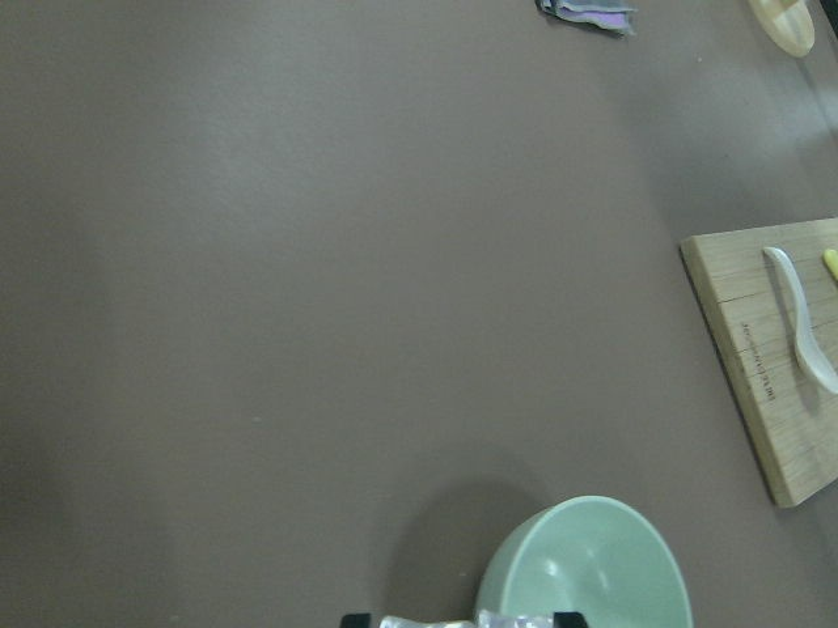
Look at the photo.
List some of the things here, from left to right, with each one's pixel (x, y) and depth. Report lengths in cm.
- light green bowl: [597, 558], 37.0 cm
- wooden cutting board: [791, 421], 52.4 cm
- white spoon: [812, 361], 55.0 cm

